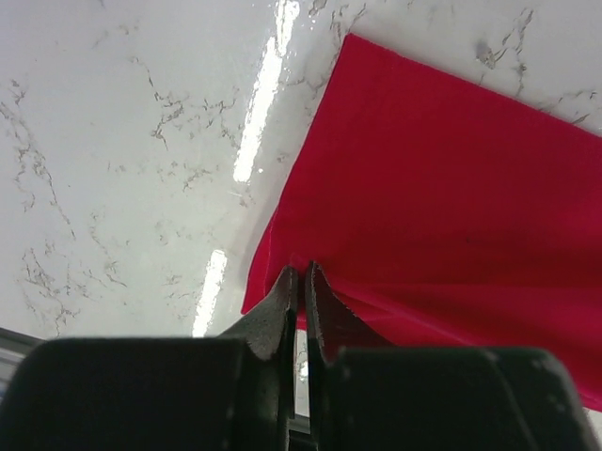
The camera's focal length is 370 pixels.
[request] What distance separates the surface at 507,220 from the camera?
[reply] Approximately 18.3cm.
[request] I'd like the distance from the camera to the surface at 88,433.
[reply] Approximately 2.9cm.
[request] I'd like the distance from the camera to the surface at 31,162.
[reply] Approximately 19.9cm.
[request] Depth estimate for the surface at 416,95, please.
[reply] Approximately 15.9cm.
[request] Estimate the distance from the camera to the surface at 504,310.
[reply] Approximately 19.6cm.
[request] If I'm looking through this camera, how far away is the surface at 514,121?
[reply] Approximately 16.1cm.
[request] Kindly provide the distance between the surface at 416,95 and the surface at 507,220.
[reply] Approximately 7.9cm.
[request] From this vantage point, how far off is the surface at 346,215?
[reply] Approximately 19.0cm.
